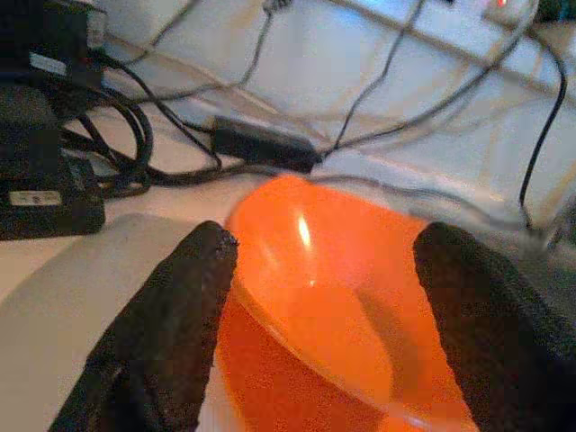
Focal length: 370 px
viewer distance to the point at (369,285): 11.1 inches
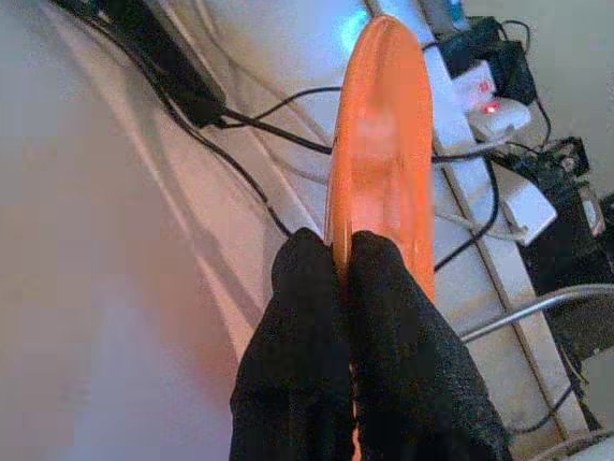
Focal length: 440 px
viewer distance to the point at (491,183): 20.2 inches
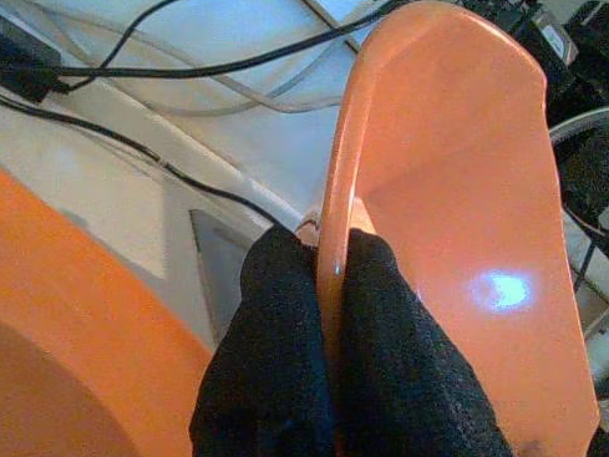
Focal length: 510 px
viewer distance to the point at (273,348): 2.5 inches
